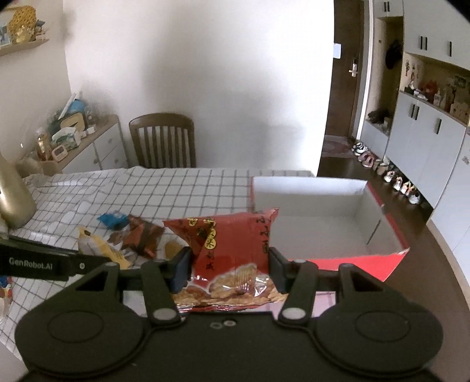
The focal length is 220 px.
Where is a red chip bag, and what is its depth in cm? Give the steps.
Position in the image: (229, 246)
Endpoints: (220, 215), (230, 306)
Size in the image = √((230 - 220)² + (306 - 215)²) = 92 px
Actual size ≈ 6.0 cm
Depth = focal length × actual size / size in the image = 220 × 6.0 / 92 = 14.3 cm
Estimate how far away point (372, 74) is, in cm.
199.2
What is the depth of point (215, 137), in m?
1.268
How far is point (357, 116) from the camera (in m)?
2.470
